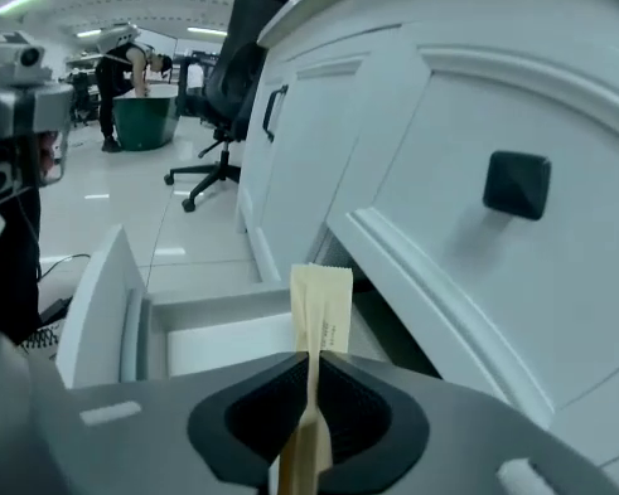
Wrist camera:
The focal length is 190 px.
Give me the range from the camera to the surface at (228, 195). 108.1 cm
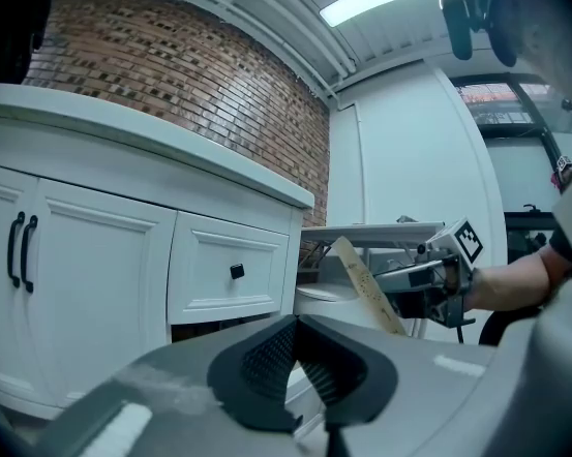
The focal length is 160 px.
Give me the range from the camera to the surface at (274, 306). 40.8 cm
